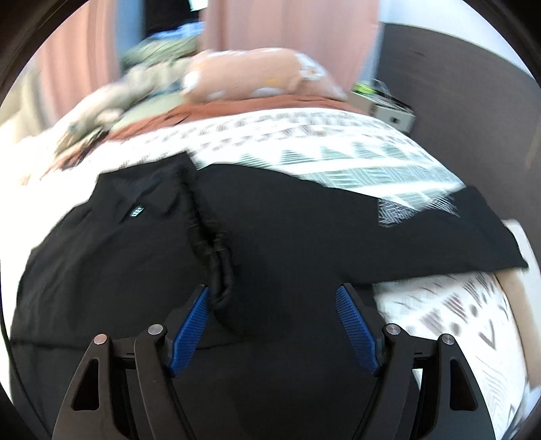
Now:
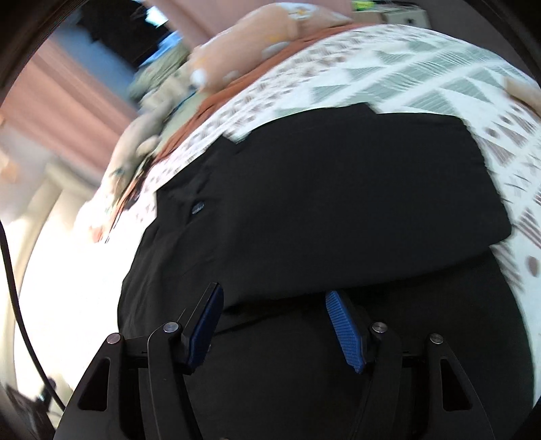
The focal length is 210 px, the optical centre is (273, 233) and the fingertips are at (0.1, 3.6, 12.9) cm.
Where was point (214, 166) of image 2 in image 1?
[165, 178]
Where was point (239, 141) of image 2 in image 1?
[200, 168]
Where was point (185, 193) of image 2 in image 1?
[129, 189]
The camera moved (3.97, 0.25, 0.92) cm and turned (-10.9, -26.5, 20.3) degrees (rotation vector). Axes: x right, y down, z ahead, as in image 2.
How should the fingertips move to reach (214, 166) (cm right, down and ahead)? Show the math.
Same point in image 1: (165, 178)
Lens distortion: too large to triangulate
Estimated depth ≈ 30.7 cm
Right of the camera ≈ -9.3 cm
Down from the camera ≈ -10.5 cm
Offset = (right, down, depth) - fingertips = (-9.3, -10.5, 30.7) - (0.1, 3.6, 12.9) = (-9.4, -14.1, 17.8) cm
Would the fingertips close on that exact spot? no
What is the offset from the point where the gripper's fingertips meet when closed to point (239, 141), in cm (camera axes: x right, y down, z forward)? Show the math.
Same point in image 1: (200, 168)
Lens distortion: too large to triangulate
Estimated depth ≈ 29.9 cm
Right of the camera ≈ -5.2 cm
Down from the camera ≈ -14.2 cm
Offset = (right, down, depth) - fingertips = (-5.2, -14.2, 29.9) - (0.1, 3.6, 12.9) = (-5.3, -17.8, 17.0) cm
Would the fingertips close on that exact spot? no
